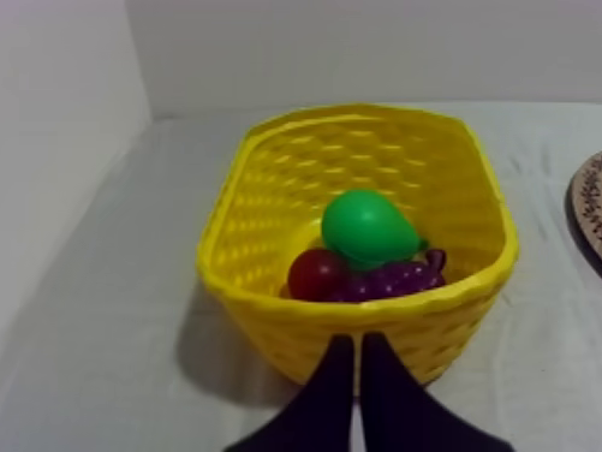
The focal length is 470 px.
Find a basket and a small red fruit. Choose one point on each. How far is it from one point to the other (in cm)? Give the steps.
Basket: at (472, 180), depth ~ 32.5 cm
Small red fruit: at (315, 273), depth ~ 32.2 cm
Difference across the image ~ 13.0 cm
Depth difference = 32.5 - 32.2 = 0.3 cm
Total distance = sqrt(difference across the image**2 + depth difference**2) = sqrt(13.0**2 + 0.3**2) = 13.0 cm
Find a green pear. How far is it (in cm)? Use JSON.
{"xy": [367, 226], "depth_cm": 32.9}
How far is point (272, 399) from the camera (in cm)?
28.9
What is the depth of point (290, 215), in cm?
39.5
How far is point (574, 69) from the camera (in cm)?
58.4
